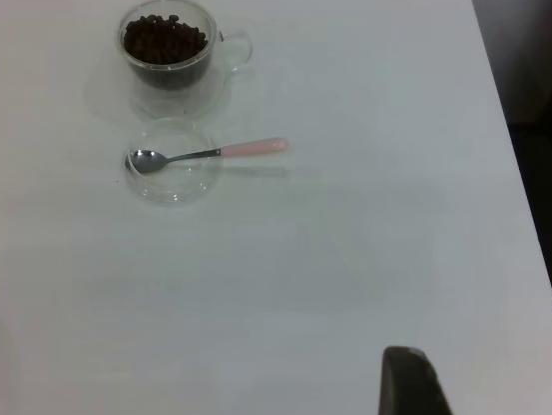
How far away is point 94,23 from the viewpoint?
2.051 ft

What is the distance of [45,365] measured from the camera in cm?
45.9

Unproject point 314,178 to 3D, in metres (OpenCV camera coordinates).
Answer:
(0.035, -0.026, 0.552)

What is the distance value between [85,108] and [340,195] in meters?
0.25

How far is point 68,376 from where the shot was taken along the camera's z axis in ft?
1.50

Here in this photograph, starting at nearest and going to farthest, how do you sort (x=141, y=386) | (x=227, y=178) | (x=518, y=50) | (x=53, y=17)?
(x=141, y=386)
(x=227, y=178)
(x=53, y=17)
(x=518, y=50)

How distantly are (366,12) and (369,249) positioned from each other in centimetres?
27.6

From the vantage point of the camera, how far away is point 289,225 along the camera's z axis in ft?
1.73

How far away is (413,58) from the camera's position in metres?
0.62

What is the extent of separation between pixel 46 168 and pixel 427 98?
365 mm

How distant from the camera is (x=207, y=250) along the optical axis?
51.2 centimetres

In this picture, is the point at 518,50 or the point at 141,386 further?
the point at 518,50

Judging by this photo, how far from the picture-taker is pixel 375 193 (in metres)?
0.55

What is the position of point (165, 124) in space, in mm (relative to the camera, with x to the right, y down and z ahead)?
(-104, -78, 571)

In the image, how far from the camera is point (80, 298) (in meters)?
0.48

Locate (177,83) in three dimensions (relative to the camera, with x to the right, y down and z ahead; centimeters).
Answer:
(-8.8, -11.0, 54.3)

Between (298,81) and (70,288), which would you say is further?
(298,81)

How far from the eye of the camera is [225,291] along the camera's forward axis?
495 mm

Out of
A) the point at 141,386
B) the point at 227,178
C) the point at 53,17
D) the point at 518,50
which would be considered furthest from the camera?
the point at 518,50

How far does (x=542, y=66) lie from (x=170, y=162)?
2.608ft

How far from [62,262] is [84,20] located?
26.9cm

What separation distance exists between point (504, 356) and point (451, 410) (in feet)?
0.21

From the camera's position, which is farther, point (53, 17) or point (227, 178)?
point (53, 17)
